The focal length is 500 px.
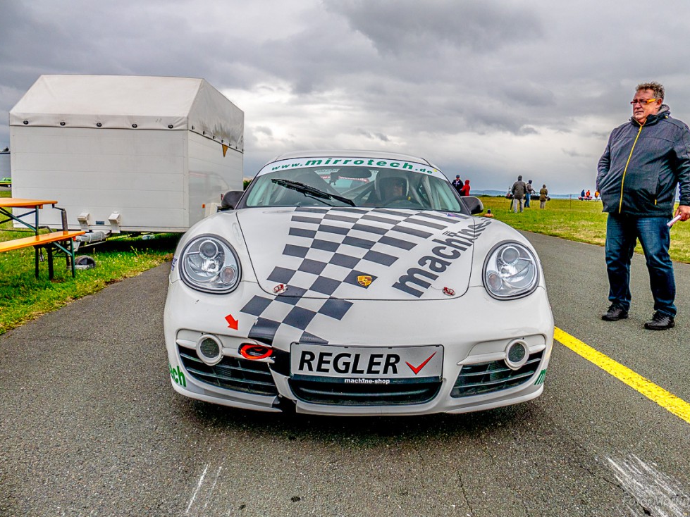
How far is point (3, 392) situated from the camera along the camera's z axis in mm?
2531

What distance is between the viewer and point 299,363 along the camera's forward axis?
186 cm

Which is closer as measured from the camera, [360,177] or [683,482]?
[683,482]

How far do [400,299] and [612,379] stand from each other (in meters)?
1.52

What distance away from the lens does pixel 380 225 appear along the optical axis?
99.9 inches

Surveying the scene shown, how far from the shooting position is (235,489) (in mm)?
1712

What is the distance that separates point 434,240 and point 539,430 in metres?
0.95

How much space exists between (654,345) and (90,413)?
340 centimetres

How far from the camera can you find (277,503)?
5.38ft

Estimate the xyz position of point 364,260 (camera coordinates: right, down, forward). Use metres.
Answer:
(0.09, 0.01, 2.20)

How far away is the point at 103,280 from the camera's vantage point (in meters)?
5.63

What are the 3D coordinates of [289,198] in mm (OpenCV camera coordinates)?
(-341, -366, 3100)

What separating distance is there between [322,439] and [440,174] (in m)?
2.15

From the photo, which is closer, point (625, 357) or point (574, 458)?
point (574, 458)

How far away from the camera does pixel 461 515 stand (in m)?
1.57

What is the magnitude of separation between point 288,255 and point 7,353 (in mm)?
2156

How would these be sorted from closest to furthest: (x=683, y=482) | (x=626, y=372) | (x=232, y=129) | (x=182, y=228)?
(x=683, y=482) → (x=626, y=372) → (x=182, y=228) → (x=232, y=129)

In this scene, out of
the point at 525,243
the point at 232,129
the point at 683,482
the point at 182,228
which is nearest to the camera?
the point at 683,482

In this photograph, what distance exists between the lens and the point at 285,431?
2.11 meters

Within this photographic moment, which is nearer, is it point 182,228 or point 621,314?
point 621,314

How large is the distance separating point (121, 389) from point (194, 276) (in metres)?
0.88

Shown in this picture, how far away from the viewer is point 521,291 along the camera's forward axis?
2.12 metres

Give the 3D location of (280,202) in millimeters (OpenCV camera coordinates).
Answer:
(-389, -341, 3072)
